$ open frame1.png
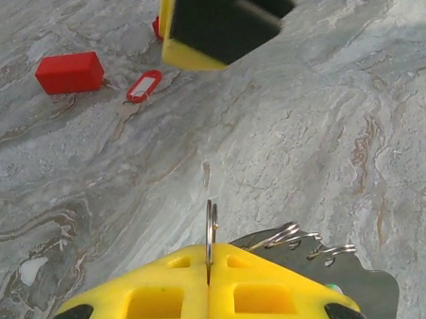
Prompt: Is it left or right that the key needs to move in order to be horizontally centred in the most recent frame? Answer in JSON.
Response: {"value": "right"}

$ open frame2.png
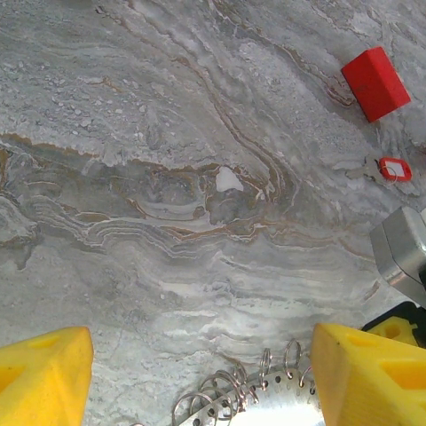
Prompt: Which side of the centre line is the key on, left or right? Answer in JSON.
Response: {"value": "right"}

